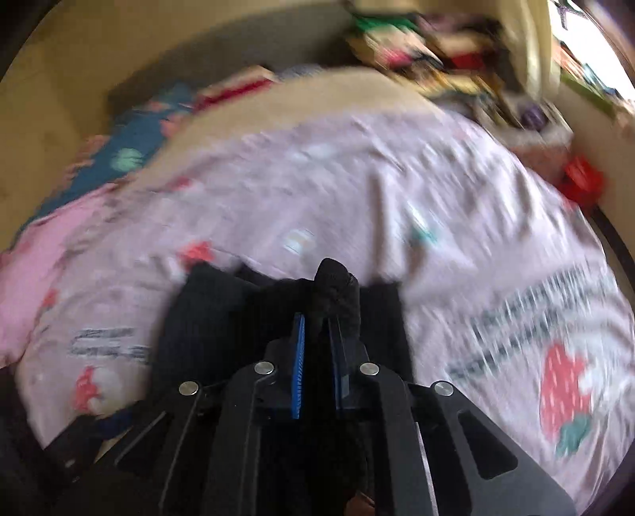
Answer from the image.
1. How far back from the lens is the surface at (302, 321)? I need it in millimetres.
109mm from the camera.
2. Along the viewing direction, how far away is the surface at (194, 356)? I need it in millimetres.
169mm, roughly.
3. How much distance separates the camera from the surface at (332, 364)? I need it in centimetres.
About 8.1cm.
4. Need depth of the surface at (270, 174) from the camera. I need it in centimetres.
About 40.4cm from the camera.
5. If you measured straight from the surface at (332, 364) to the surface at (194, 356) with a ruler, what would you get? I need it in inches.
Close to 5.6in.
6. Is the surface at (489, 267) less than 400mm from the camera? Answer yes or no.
Yes.
